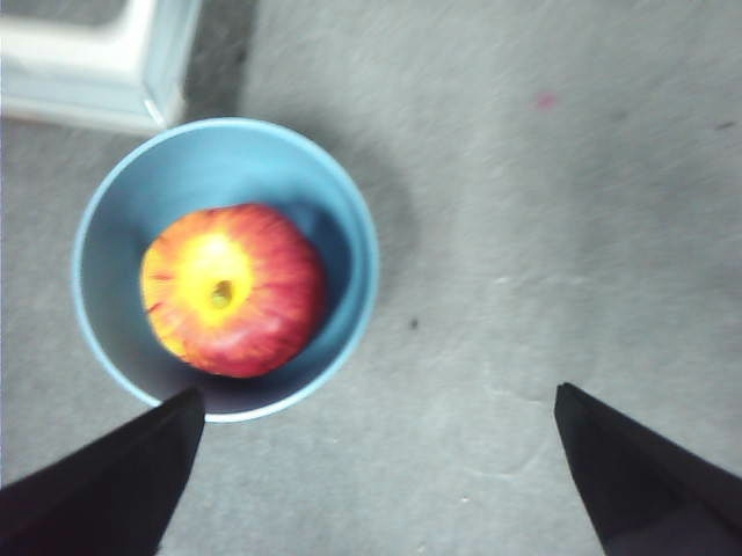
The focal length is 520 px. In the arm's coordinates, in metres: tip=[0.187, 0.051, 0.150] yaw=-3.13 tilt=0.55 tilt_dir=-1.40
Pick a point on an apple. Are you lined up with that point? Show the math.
Apple: pixel (233, 278)
Spot straight below the gripper: (406, 382)
Gap right in the image ≈ -0.063 m
Gap up in the image ≈ 0.041 m
Image right, in the arm's axes = (cos(yaw), sin(yaw)) = (cos(-3.13), sin(-3.13)) = (-1.000, -0.012)
Image up, in the arm's axes = (-sin(yaw), cos(yaw)) = (0.012, -1.000)
Move = gap right × image right + gap up × image up = -0.063 × (-1.000, -0.012) + 0.041 × (0.012, -1.000) = (0.063, -0.040) m
Goal = tip + move = (0.187, 0.051) + (0.063, -0.040) = (0.250, 0.011) m
Distance to move = √(0.063² + (-0.040)²) = 0.075 m
Lined up (within 0.02 m)? 0.075 ≥ 0.02, so no
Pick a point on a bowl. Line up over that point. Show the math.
Bowl: pixel (225, 161)
Spot straight below the gripper: (406, 382)
Gap right in the image ≈ -0.081 m
Gap up in the image ≈ 0.100 m
Image right, in the arm's axes = (cos(yaw), sin(yaw)) = (cos(-3.13), sin(-3.13)) = (-1.000, -0.012)
Image up, in the arm's axes = (-sin(yaw), cos(yaw)) = (0.012, -1.000)
Move = gap right × image right + gap up × image up = -0.081 × (-1.000, -0.012) + 0.100 × (0.012, -1.000) = (0.082, -0.099) m
Goal = tip + move = (0.187, 0.051) + (0.082, -0.099) = (0.269, -0.048) m
Distance to move = √(0.082² + (-0.099)²) = 0.129 m
Lined up already (within 0.02 m)? 0.129 ≥ 0.02, so no
